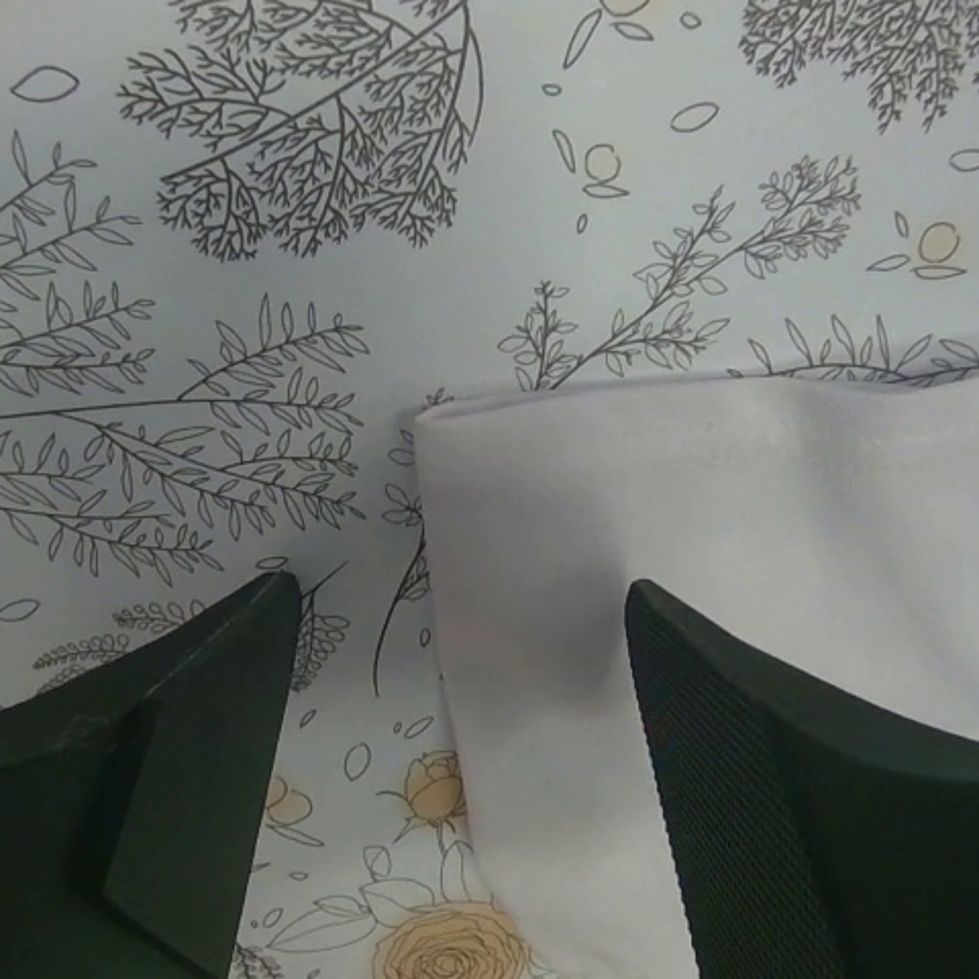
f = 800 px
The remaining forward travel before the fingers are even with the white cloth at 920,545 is 1.7 cm.
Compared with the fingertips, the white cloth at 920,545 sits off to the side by 9.7 cm right.
